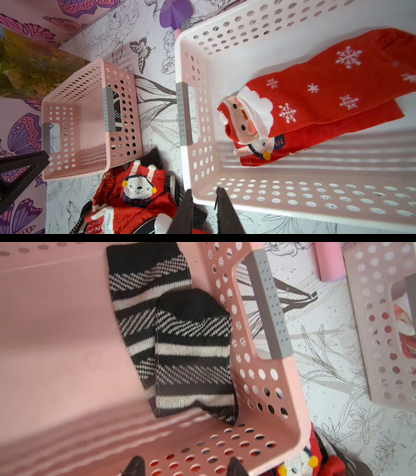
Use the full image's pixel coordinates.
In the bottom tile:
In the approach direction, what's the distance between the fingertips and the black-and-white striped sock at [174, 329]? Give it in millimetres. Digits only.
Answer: 137
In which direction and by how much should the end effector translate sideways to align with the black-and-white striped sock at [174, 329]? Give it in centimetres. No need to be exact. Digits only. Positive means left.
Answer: 1
